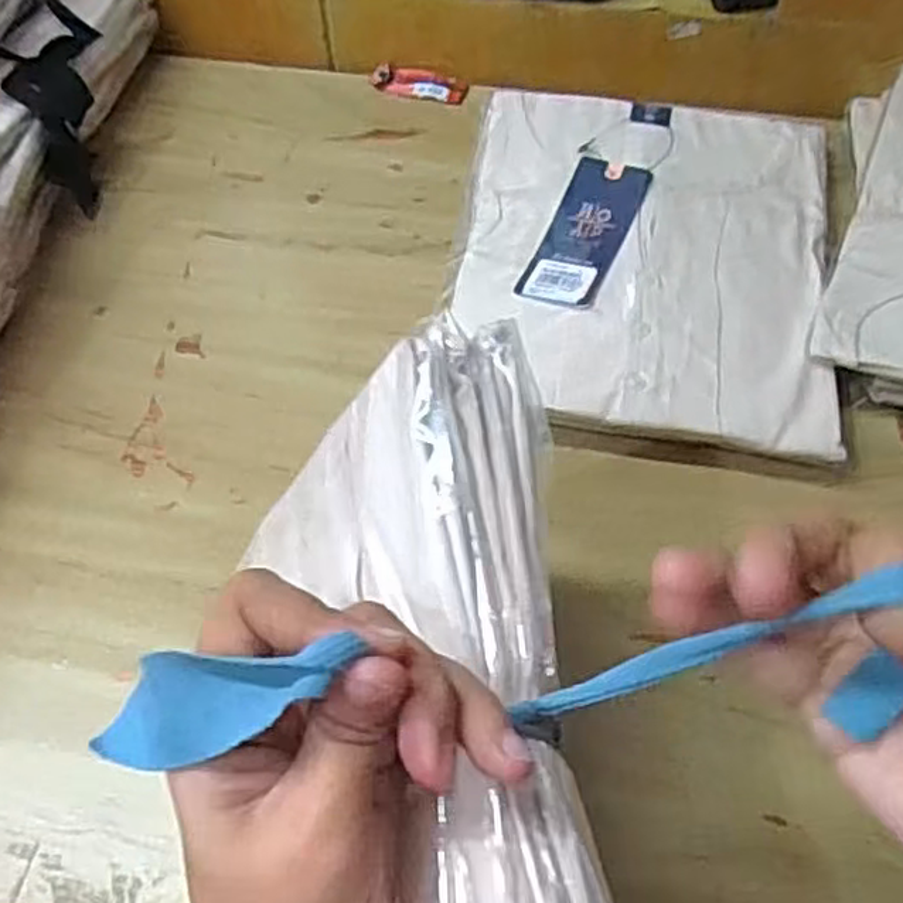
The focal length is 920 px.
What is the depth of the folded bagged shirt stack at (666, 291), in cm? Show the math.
Edges: (454, 278), (825, 278)
True size ≈ 21.7 cm
Size in pixels = 825 - 454 = 371 px
Depth = focal length · true size / size in pixels = 920 · 21.7 / 371 = 53.8 cm
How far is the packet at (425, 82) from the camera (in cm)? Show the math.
Edges: (371, 76), (468, 91)
True size ≈ 7.0 cm
Size in pixels = √((468 - 371)² + (91 - 76)²) = 98 px
Depth = focal length · true size / size in pixels = 920 · 7.0 / 98 = 65.7 cm
